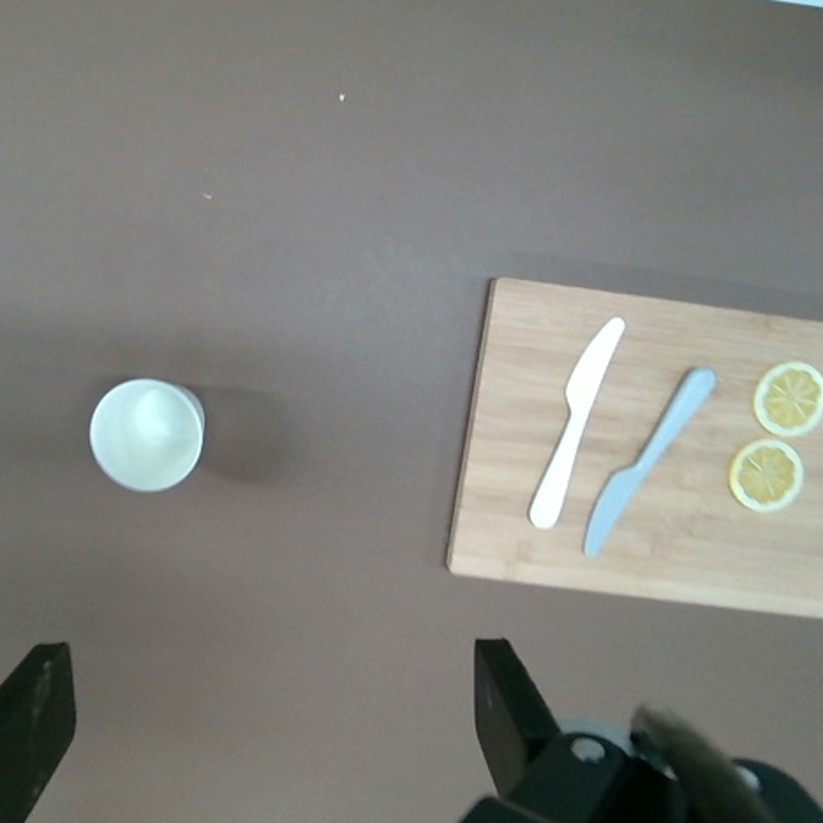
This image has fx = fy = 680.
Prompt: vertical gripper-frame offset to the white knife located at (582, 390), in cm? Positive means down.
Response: -2.7

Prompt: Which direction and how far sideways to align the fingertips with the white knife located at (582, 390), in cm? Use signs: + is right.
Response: +21.9

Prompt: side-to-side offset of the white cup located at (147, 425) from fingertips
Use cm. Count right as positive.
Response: -10.4

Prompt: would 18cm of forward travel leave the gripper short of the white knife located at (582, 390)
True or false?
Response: true

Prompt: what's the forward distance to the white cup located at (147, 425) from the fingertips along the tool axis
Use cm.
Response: 31.1

